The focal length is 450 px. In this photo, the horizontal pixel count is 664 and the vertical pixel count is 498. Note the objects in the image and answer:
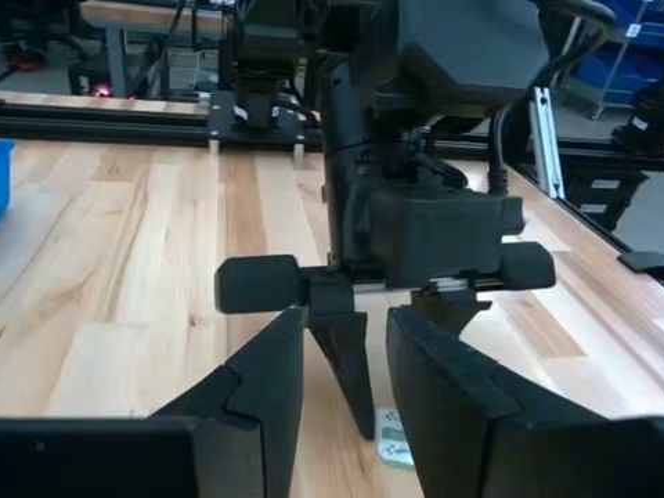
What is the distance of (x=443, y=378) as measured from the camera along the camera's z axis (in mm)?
74

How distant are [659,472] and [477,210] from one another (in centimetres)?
15.9

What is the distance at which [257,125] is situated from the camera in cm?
56.5

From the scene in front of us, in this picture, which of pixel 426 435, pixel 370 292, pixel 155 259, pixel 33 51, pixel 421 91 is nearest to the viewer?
pixel 426 435

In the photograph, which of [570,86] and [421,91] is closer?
[421,91]

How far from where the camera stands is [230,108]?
614mm

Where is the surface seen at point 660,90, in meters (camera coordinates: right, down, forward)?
(0.478, -0.231, 0.677)

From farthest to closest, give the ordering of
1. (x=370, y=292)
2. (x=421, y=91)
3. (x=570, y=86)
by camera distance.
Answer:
(x=570, y=86) → (x=370, y=292) → (x=421, y=91)

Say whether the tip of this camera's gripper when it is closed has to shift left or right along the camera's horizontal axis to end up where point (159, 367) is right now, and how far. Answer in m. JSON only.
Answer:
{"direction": "left", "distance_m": 0.108}

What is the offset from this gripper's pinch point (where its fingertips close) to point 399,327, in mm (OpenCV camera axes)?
(10, -4, -14)

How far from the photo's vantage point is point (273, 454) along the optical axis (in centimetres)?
6.4

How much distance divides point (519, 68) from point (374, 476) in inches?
7.81

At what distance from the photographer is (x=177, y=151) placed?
0.536m

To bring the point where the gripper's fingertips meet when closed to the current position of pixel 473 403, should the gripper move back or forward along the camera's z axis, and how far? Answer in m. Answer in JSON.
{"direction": "back", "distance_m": 0.046}

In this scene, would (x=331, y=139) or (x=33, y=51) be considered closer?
(x=331, y=139)

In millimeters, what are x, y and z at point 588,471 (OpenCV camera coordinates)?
(24, 21, 43)

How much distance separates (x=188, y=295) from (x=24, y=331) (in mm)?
105

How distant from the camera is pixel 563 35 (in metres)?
0.553

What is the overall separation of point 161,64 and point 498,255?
2.707m

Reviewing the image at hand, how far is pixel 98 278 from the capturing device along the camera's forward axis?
1.053 feet

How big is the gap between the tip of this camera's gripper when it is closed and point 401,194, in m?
0.106

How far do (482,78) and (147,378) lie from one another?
9.10 inches

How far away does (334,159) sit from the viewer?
0.811 ft

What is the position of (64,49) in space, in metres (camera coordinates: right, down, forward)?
(-2.138, -1.598, 3.443)

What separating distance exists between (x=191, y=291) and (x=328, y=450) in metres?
0.156

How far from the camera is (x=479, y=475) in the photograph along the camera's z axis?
64mm

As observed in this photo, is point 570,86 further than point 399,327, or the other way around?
point 570,86
